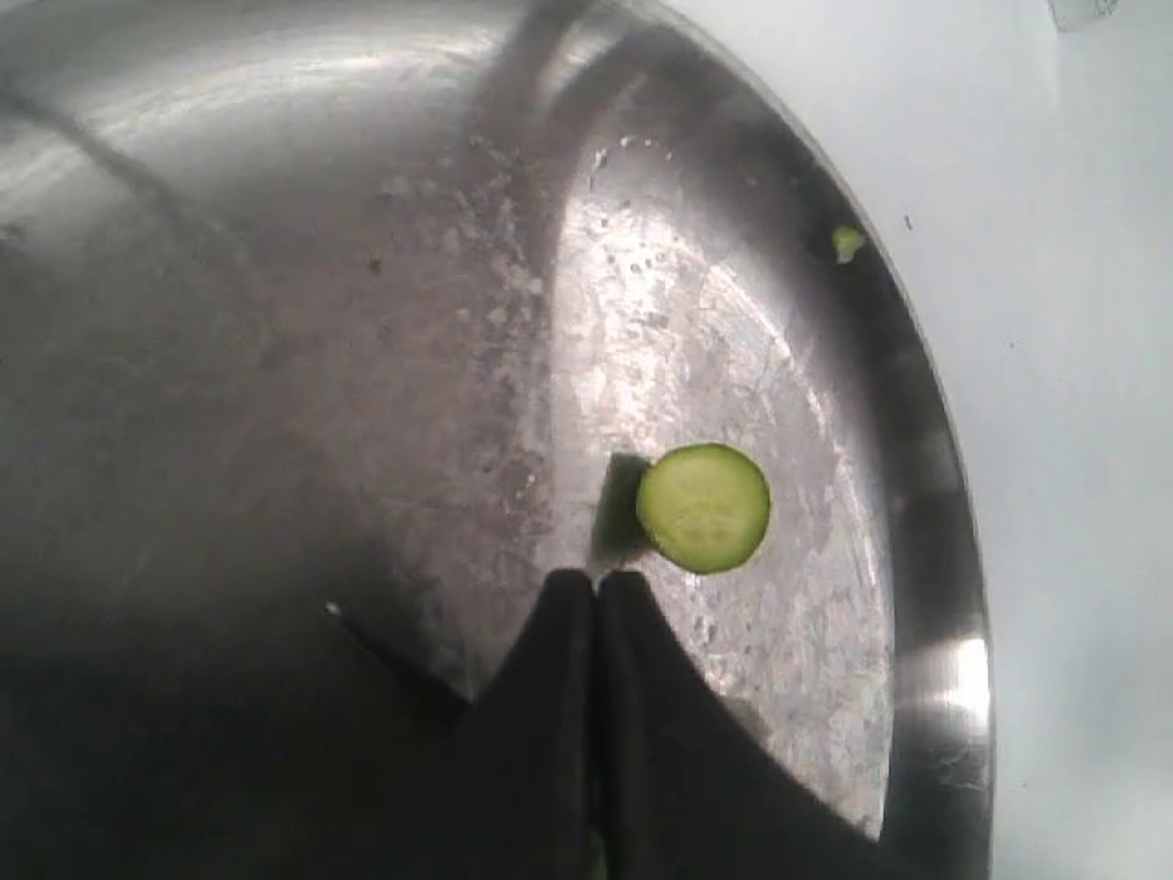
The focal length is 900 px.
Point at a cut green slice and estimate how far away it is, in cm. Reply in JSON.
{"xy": [702, 503], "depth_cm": 15.5}
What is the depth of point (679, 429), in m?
0.172
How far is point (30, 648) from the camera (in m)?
0.093
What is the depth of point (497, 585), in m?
0.138
